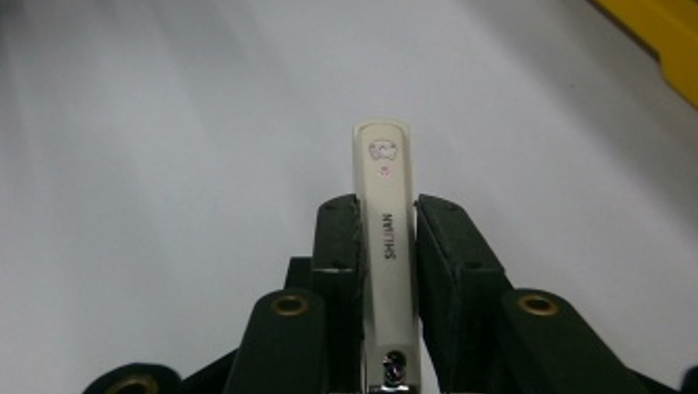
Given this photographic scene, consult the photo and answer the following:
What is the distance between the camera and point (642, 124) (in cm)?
18.6

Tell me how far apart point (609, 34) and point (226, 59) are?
0.180 meters

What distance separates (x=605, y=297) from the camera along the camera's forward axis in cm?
15.1

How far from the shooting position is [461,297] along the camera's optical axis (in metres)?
0.071

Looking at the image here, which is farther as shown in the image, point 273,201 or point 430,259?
point 273,201

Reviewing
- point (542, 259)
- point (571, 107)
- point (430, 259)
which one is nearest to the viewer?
point (430, 259)

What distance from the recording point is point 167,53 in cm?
21.9

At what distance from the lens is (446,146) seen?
18.5 cm

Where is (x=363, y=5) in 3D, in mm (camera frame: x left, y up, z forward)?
(-7, 97, 230)

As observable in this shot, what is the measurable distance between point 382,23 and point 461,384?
0.619ft

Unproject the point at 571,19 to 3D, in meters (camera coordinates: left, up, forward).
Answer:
(-0.107, 0.085, 0.217)

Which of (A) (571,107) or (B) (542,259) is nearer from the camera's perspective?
(B) (542,259)

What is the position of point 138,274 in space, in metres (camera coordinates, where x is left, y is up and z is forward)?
(0.077, -0.028, 0.164)

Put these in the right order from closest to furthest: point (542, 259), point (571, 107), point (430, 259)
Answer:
point (430, 259), point (542, 259), point (571, 107)

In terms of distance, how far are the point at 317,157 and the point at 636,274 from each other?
124 mm

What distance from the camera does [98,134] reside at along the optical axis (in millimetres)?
197

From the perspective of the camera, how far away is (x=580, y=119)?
18.8cm

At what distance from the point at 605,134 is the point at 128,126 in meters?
0.202

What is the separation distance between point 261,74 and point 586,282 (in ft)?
0.523

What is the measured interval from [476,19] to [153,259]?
181mm

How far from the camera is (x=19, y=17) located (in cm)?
23.7

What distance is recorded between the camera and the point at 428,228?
0.088 metres
